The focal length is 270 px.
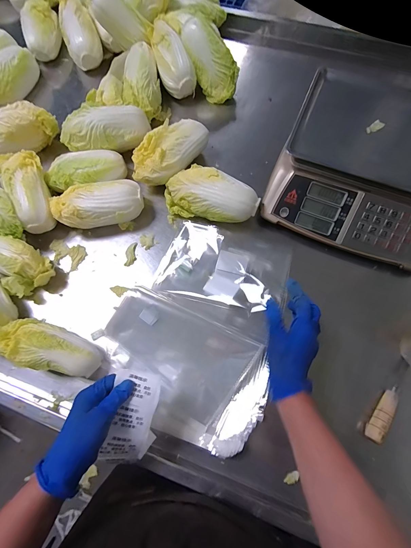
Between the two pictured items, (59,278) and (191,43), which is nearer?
(59,278)

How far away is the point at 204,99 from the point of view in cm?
73.0

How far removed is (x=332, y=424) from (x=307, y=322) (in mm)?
243

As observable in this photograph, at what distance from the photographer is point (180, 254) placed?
564 millimetres

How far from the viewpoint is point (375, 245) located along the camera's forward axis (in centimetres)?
53.9

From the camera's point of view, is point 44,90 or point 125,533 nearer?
point 125,533

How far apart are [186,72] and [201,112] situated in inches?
4.11

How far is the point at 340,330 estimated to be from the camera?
1.708 ft

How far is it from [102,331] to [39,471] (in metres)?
0.24

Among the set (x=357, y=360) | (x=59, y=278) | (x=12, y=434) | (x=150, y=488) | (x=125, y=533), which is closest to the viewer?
(x=125, y=533)

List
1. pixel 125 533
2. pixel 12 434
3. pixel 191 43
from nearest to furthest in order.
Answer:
pixel 125 533, pixel 191 43, pixel 12 434

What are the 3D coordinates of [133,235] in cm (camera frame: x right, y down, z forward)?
(-16.0, -8.5, 60.2)

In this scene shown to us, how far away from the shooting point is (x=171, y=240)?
584 millimetres

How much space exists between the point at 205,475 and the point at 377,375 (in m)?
0.34

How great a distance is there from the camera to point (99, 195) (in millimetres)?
545

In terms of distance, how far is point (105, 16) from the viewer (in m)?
0.68

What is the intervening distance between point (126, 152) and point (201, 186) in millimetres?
236

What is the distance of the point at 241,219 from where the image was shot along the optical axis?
0.56m

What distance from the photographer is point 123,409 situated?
37.3 cm

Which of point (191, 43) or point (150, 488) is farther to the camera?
point (191, 43)

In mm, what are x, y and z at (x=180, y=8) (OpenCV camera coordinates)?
(-70, -730, 741)

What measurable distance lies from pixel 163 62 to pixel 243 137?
0.26 meters

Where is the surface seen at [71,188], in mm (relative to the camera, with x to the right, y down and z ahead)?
(-286, -182, 574)
